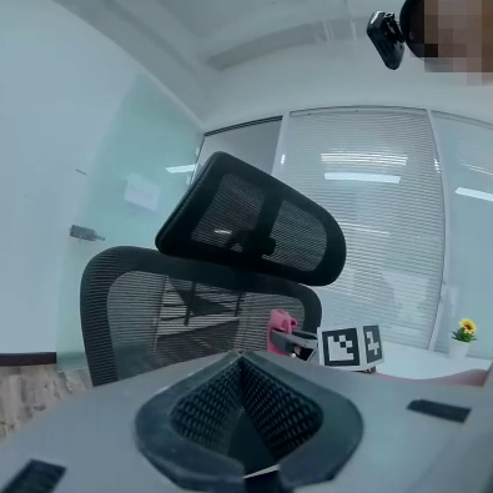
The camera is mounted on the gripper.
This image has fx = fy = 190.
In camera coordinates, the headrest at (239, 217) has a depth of 0.290 m.
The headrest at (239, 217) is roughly 0.172 m across.
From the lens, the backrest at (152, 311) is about 0.289 m away.
